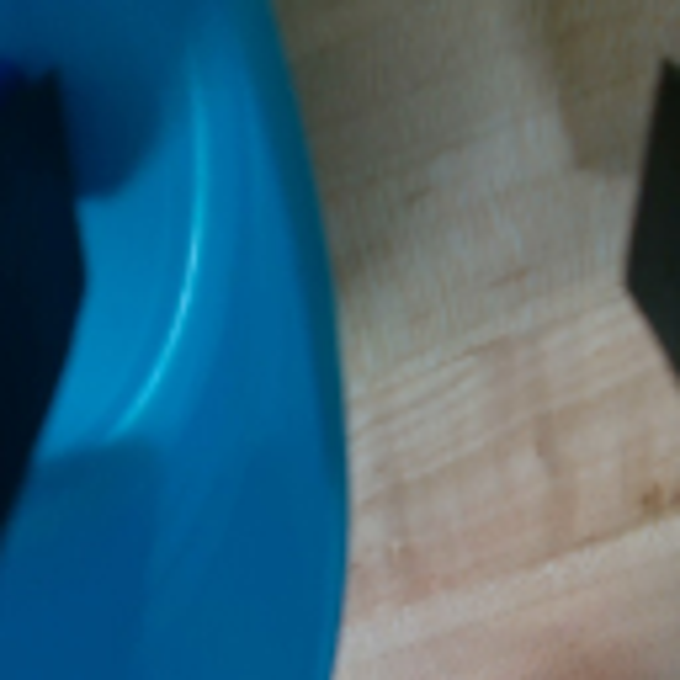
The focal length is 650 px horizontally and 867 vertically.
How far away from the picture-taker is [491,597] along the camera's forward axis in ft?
0.34

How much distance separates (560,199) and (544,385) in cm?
2.0

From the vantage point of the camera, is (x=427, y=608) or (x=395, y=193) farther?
(x=427, y=608)

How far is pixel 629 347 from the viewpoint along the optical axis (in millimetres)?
84

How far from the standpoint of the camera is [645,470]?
9.2 centimetres

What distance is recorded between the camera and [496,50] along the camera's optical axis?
0.225 feet

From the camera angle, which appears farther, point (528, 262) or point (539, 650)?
point (539, 650)

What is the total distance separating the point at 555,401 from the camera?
3.42 inches

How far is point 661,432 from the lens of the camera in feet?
0.29

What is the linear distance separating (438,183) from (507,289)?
0.01 meters

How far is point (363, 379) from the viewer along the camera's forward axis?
0.278ft

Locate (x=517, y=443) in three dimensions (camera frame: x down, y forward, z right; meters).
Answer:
(0.011, 0.090, 0.024)

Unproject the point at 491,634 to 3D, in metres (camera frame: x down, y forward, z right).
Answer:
(0.036, 0.106, 0.024)

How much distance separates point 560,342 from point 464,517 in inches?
0.98

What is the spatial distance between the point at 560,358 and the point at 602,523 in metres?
0.02

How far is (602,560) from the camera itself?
0.327 feet

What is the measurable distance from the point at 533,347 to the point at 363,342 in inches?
0.85

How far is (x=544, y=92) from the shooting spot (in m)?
0.07

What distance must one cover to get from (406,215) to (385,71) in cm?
1.2

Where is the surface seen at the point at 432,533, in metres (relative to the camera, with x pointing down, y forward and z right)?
(0.022, 0.097, 0.014)

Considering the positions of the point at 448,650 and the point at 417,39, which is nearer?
the point at 417,39
